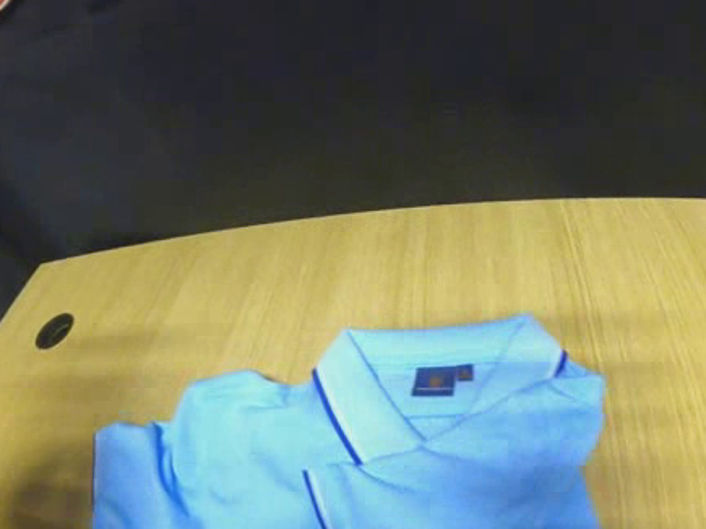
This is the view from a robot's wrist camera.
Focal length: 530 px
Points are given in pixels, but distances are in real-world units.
The point at (129, 494) is how far from the point at (163, 205)? Reply in plain English.
About 35.4 cm apart.
Give the depth of the point at (163, 205) relative to the camera. Reply in plain English.
Looks like 55.0 cm.
Kindly provide the distance between the point at (125, 31) and the point at (304, 335). Reply in plain English.
~33.8 cm
Please compare the point at (129, 494) and the point at (177, 99) and say which is nearer to the camera. Reply in plain English.
The point at (129, 494).
What's the camera's distance to the point at (234, 409)? Reply in plain English.
Maybe 35.1 cm.
